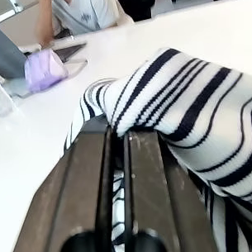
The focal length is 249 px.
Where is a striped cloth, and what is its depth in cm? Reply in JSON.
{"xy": [223, 128], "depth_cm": 8.5}
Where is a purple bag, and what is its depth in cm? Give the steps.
Pixel: (44, 68)
Edge pixels: (25, 77), (62, 62)
Apparent size = √((62 - 25)² + (77 - 62)²) = 40 px
True size ≈ 12.2 cm
Depth = focal length · true size / apparent size = 249 · 12.2 / 40 = 75.9 cm
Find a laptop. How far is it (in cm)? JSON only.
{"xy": [6, 48], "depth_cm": 83.1}
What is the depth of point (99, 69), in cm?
67.2
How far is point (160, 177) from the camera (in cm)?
6.2
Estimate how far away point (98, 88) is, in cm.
9.1
